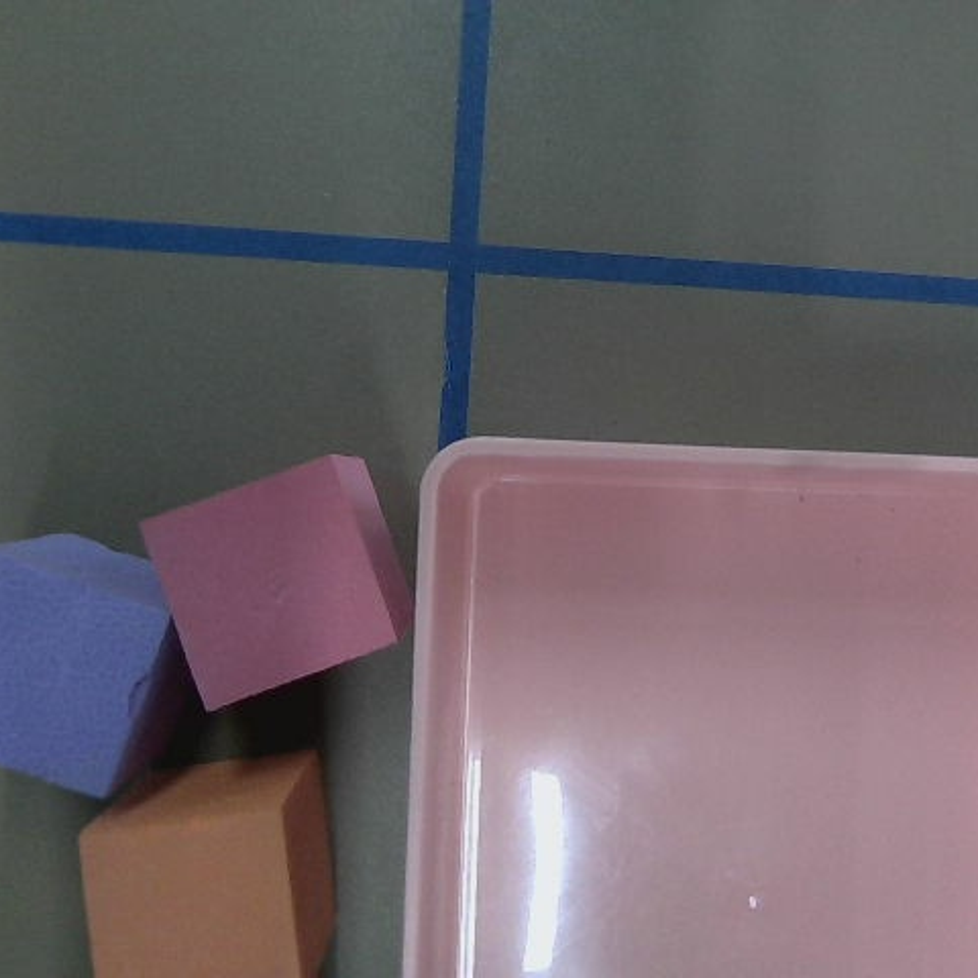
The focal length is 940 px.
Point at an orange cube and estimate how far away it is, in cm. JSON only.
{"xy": [208, 866], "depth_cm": 28.1}
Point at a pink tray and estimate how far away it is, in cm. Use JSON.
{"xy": [809, 714], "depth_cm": 35.1}
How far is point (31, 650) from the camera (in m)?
0.276
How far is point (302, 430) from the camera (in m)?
0.338
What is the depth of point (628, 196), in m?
0.345
